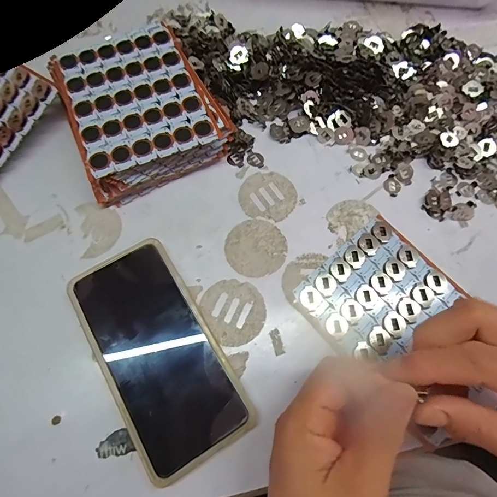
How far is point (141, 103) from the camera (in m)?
0.298
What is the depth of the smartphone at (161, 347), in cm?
25.3
